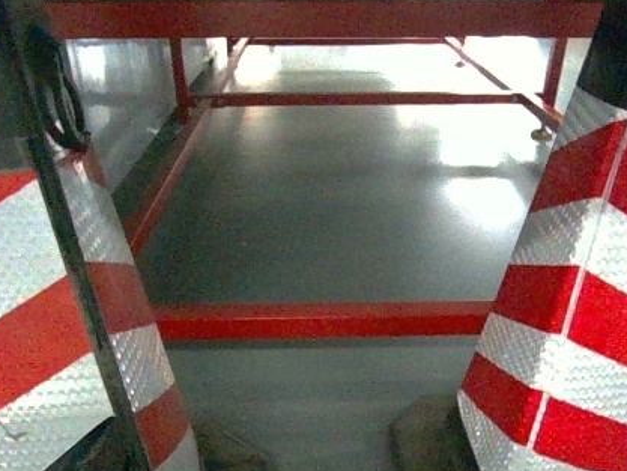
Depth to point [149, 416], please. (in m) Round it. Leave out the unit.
0.51

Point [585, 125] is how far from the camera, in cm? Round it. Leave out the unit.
54

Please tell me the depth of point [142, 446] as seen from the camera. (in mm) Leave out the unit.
481

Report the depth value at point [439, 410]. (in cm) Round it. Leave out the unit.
86

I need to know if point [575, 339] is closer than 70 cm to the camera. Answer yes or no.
yes

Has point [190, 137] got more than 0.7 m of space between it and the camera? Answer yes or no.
yes

